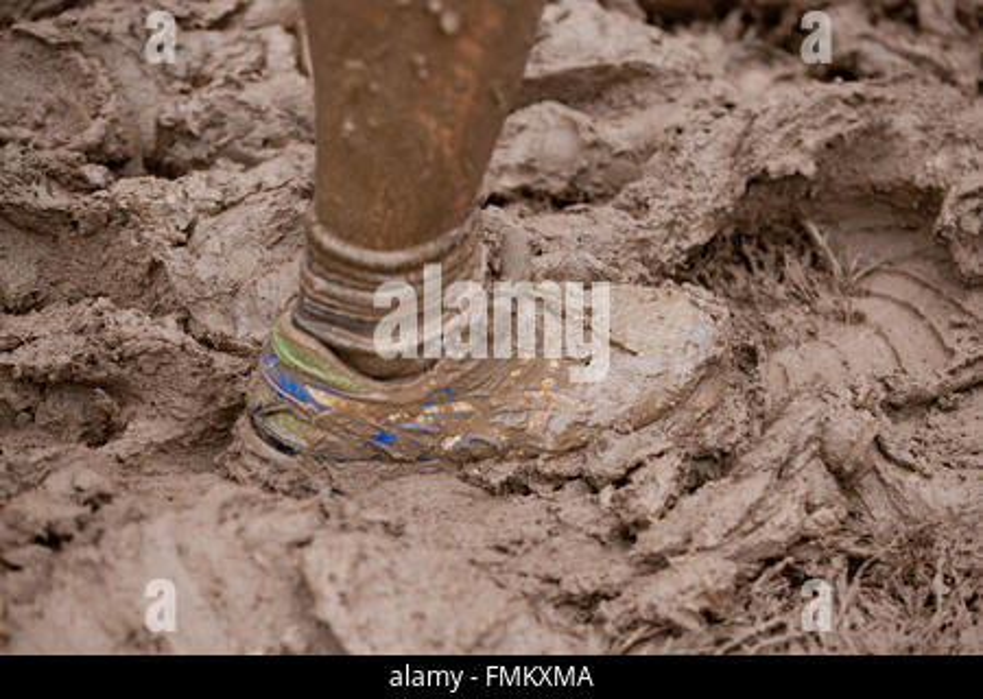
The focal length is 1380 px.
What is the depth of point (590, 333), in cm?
82.5
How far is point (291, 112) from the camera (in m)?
0.977
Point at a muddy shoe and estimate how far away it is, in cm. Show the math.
Pixel: (486, 392)
Edge pixels: (241, 431), (721, 352)
Apparent span = √((721 - 241)² + (431 - 352)²) = 486 px
True span ≈ 28.0 cm
Distance from the camera = focal length × true span / apparent span = 1380 × 28.0 / 486 = 79.5 cm
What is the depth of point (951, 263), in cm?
92.1
